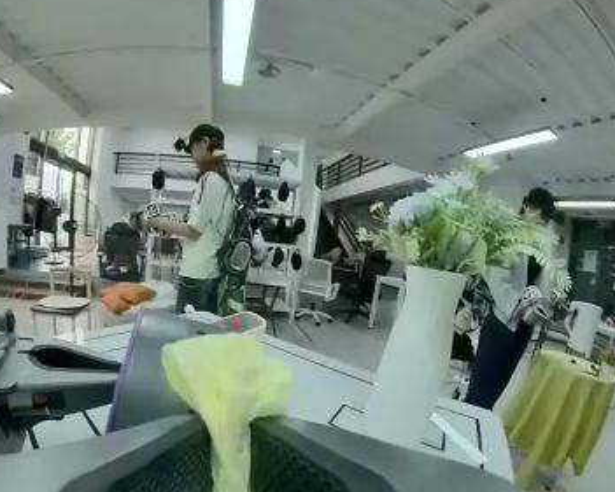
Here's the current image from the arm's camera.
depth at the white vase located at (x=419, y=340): 0.31 m
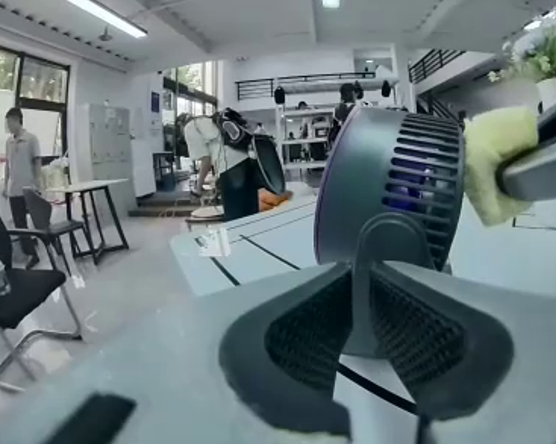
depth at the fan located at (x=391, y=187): 0.12 m
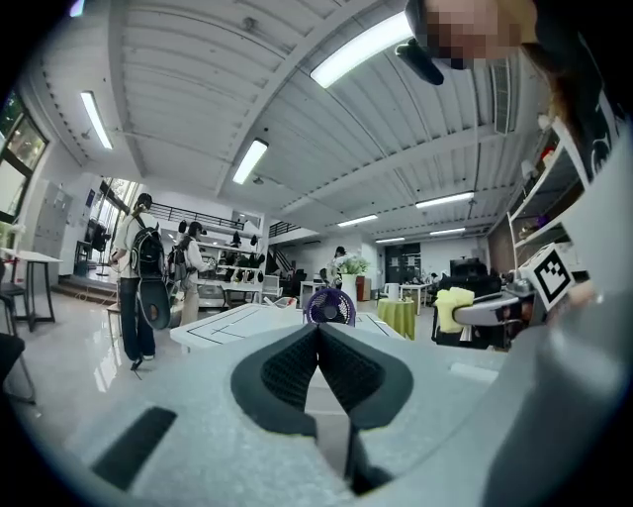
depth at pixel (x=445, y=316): 0.18 m
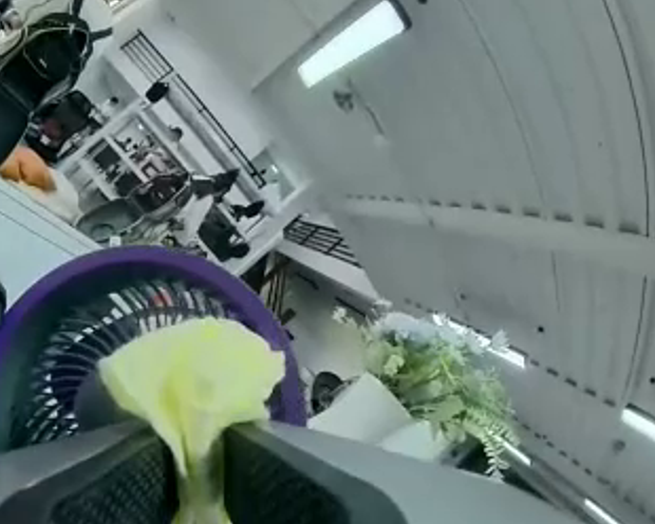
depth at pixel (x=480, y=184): 2.59 m
